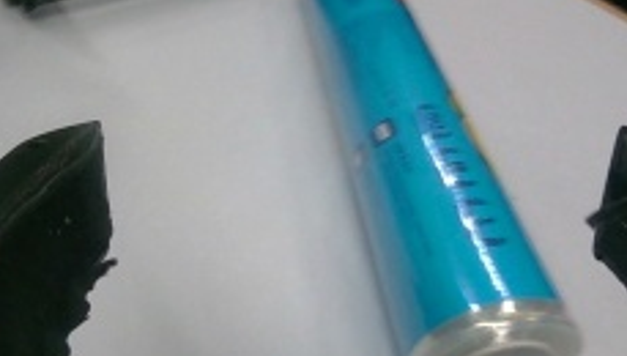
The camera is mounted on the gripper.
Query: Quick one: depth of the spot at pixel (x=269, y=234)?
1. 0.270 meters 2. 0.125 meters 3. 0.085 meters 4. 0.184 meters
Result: 1
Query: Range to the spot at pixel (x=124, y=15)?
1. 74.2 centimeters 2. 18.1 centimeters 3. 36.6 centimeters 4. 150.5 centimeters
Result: 3
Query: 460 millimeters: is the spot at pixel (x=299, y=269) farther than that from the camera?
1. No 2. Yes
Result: 1
